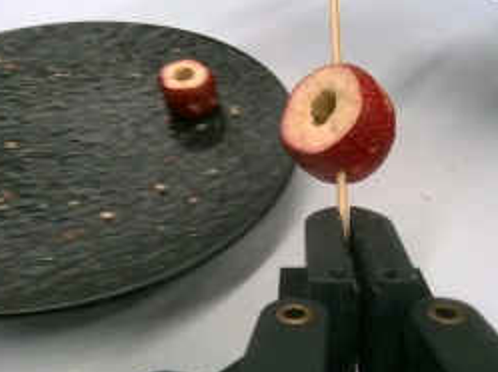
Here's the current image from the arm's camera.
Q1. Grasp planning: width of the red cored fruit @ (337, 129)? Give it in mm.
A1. 26 mm

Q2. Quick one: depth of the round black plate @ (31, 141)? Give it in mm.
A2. 211 mm

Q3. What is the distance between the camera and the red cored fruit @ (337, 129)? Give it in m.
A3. 0.093 m

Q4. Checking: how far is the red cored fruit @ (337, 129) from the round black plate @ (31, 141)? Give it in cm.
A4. 18.4 cm

